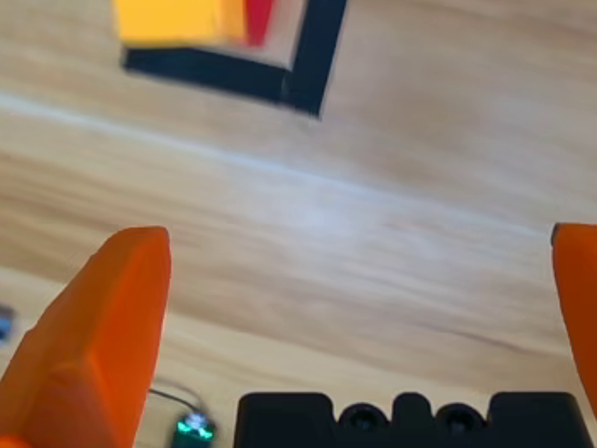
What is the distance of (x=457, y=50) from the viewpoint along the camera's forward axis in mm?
307

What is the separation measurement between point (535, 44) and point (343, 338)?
17.4cm

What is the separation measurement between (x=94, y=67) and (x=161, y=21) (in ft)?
0.34

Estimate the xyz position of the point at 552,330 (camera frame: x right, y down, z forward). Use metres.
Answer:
(0.129, 0.054, 0.332)

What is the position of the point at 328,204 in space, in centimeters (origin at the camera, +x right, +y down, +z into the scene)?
(1.5, -1.0, 33.4)

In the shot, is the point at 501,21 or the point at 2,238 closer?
the point at 501,21

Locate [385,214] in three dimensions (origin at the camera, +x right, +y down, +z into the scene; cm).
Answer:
(4.4, -0.5, 33.1)

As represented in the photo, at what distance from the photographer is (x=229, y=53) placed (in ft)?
1.06

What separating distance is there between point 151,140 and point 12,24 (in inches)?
3.51

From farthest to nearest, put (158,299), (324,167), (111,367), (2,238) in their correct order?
(2,238), (324,167), (158,299), (111,367)

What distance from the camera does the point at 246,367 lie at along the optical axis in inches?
14.24

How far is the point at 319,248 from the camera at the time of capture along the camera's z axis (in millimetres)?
340

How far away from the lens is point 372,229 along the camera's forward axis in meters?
0.33

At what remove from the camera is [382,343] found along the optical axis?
347mm

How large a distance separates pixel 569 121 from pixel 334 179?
11.5 cm

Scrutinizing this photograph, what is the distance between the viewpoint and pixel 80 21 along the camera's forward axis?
1.084ft

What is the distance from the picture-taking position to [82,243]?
358 mm

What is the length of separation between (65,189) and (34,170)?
0.73 inches

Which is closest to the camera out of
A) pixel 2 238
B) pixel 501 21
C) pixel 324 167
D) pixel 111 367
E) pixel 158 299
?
pixel 111 367

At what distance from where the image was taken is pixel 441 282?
33.5 centimetres

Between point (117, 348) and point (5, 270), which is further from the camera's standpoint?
point (5, 270)

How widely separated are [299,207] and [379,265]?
0.164 ft

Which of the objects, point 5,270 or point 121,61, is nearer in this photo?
point 121,61
